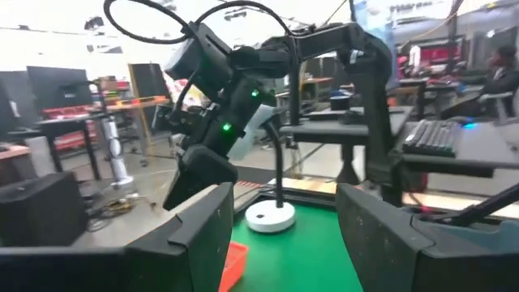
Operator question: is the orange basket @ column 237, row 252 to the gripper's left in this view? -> yes
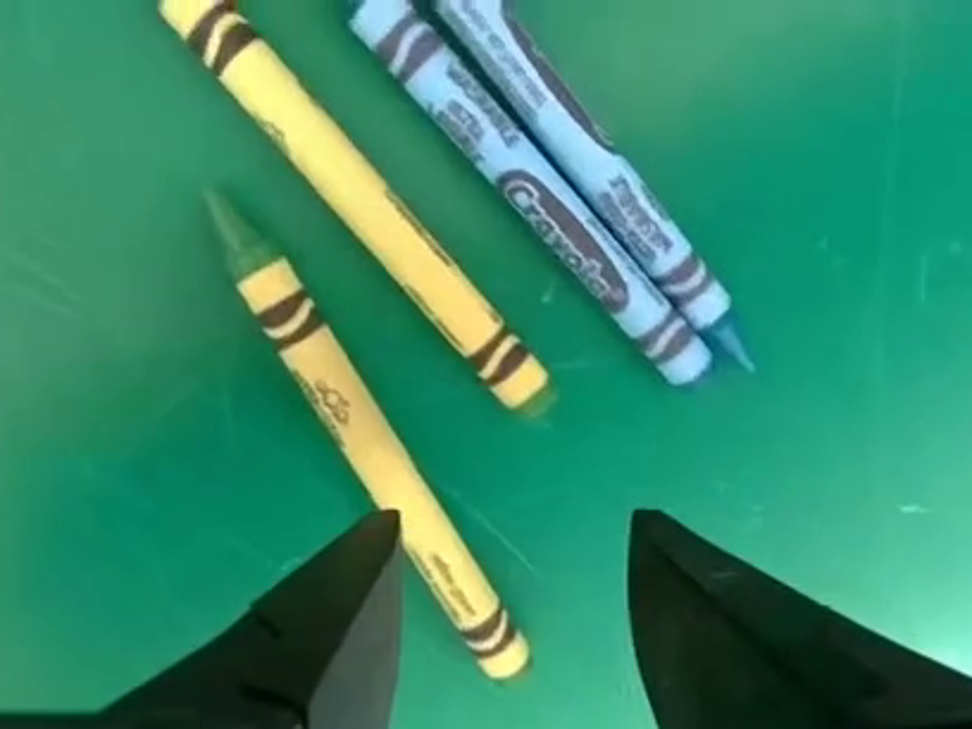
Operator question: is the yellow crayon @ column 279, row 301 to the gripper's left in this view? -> yes
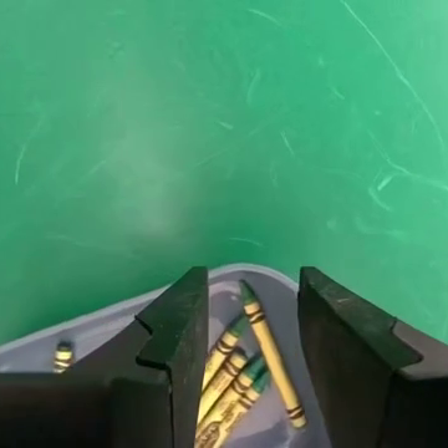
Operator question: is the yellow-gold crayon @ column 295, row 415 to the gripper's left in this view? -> no
